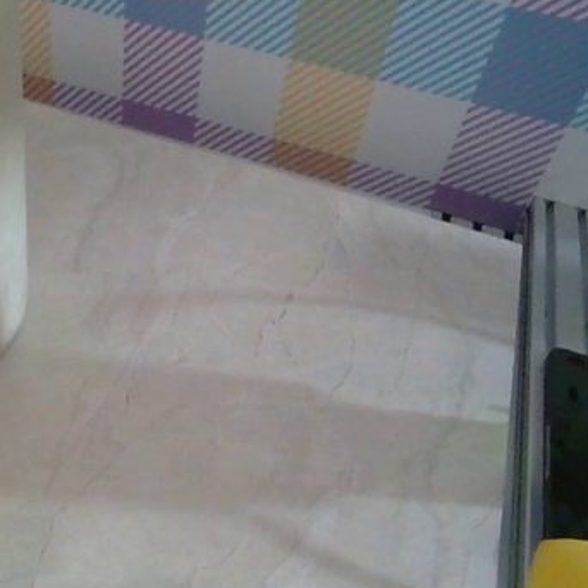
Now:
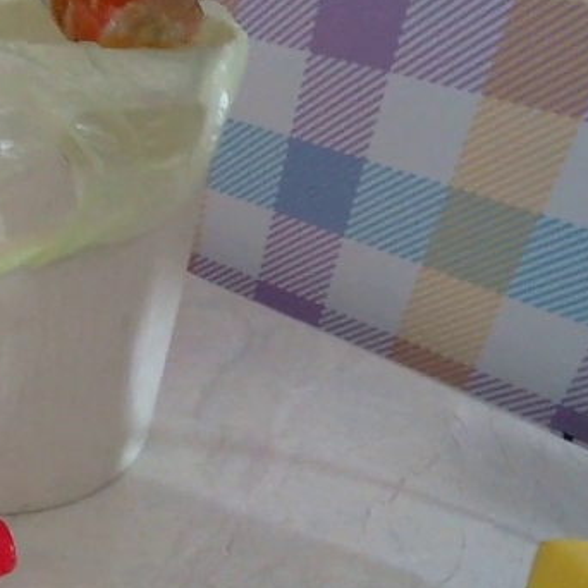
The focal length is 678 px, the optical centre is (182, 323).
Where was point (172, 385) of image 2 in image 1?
[46, 240]
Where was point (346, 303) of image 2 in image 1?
[218, 111]
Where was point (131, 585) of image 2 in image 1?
[35, 459]
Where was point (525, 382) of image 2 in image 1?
[403, 167]
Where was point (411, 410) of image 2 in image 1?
[294, 218]
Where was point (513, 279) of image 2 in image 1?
[382, 61]
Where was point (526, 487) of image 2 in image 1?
[409, 277]
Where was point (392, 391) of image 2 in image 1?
[274, 201]
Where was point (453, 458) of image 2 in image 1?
[337, 261]
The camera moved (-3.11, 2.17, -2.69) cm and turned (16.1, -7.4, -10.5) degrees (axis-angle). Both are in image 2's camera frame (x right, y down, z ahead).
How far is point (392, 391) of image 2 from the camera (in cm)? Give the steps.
Same point in image 1: (274, 201)
Lens distortion: small
With the camera's turn undone = (274, 201) rotated by (-16.1, 7.4, 10.5) degrees = (368, 419)
Parallax in y = 419 − 391 = 28 px
Pixels from centre = 419 − 323 = 96 px
Depth = (focal length × move down − pixels from centre × move ahead) ÷ parallax = (678 × 2.17 − 96 × (-2.69)) ÷ 28 = (1471.26 − (-258.24)) ÷ 28 = 1729.5 ÷ 28 = 61.8 cm
